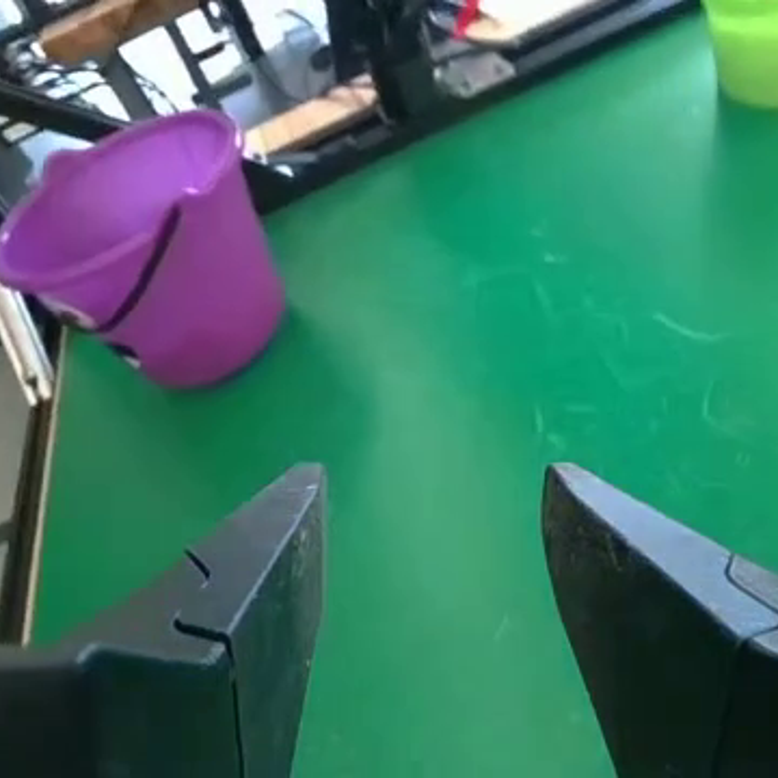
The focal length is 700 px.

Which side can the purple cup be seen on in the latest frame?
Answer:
left
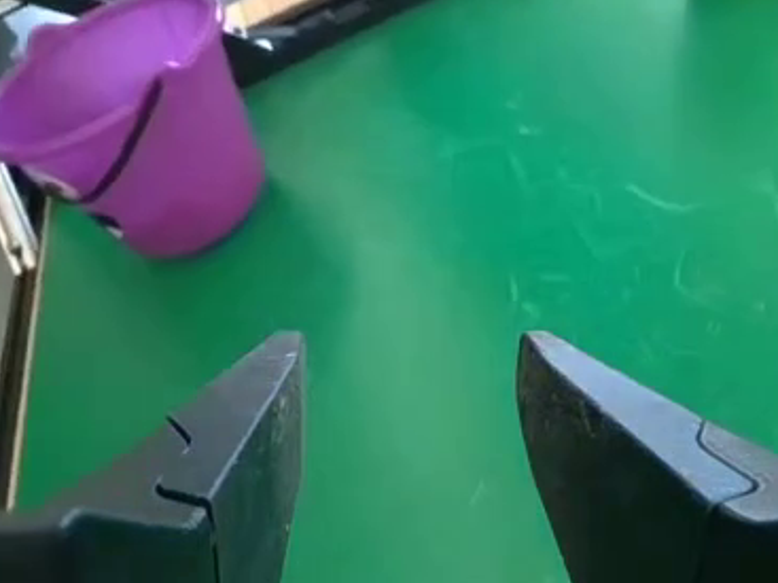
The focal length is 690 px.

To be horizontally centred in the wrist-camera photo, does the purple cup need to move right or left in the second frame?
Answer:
right
